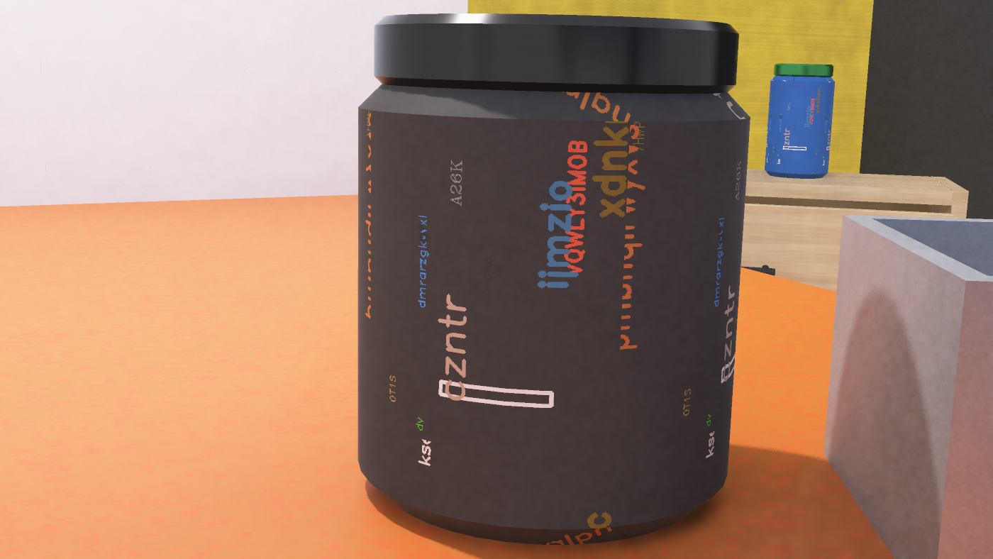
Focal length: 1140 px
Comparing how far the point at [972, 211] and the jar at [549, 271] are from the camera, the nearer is the jar at [549, 271].
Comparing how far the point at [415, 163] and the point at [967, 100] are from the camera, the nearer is the point at [415, 163].
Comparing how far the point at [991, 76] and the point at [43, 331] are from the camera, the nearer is the point at [43, 331].
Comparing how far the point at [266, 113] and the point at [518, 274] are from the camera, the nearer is the point at [518, 274].
